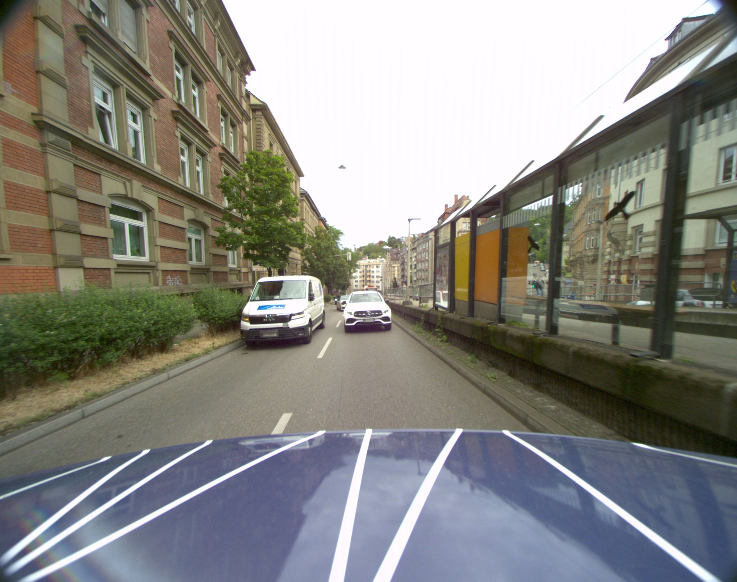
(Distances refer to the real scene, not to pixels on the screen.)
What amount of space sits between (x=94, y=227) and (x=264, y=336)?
234 inches

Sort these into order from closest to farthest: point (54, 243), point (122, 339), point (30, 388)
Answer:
point (30, 388)
point (122, 339)
point (54, 243)

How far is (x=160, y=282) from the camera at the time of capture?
10.3 meters

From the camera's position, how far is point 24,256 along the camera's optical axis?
6177mm

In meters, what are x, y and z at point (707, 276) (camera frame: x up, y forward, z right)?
(0.86, 16.07, 20.70)

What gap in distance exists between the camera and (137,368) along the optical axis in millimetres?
5536

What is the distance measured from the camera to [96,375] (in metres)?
4.28

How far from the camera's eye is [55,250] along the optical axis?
6747mm

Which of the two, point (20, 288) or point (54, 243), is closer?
point (20, 288)

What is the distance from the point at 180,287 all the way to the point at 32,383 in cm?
858

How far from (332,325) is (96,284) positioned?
28.7ft

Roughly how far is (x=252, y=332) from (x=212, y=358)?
114cm

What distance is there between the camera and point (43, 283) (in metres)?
6.55

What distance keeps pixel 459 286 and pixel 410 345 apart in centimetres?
253

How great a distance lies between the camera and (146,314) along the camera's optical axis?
560cm

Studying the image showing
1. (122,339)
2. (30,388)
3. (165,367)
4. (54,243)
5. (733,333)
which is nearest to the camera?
(30,388)

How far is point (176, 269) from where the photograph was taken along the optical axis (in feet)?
36.8

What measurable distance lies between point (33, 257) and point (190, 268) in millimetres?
5848

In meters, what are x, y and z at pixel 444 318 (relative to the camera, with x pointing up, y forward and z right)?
(-0.77, 7.43, 2.15)

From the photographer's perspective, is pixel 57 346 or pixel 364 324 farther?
pixel 364 324

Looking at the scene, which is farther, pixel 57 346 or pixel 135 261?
pixel 135 261

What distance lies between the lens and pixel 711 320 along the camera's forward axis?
7586mm

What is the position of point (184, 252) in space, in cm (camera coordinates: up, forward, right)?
(167, 1173, -798)
